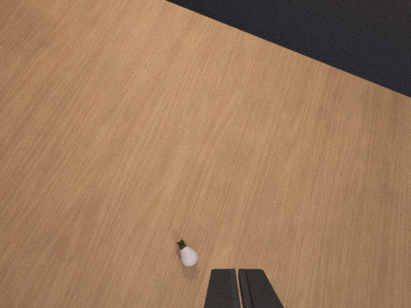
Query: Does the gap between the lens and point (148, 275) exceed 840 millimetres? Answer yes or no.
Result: no
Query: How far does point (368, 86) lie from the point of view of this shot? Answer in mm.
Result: roughly 516 millimetres
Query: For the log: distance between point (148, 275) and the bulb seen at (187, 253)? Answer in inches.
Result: roughly 2.3 inches
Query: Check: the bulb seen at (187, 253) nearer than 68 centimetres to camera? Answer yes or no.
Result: yes
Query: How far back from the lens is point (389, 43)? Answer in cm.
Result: roughly 54.6 centimetres
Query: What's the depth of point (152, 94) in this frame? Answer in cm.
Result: roughly 44.3 centimetres
